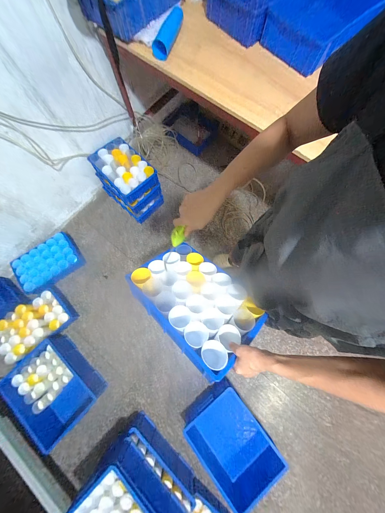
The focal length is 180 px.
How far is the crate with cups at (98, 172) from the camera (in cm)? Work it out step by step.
Opposite edges: (97, 148), (142, 195)
Physical size: about 42.7 cm
Apparent size = sqrt((142 - 97)^2 + (195 - 148)^2) = 65 px
Depth = focal length * physical size / apparent size = 180 * 42.7 / 65 = 118.2 cm
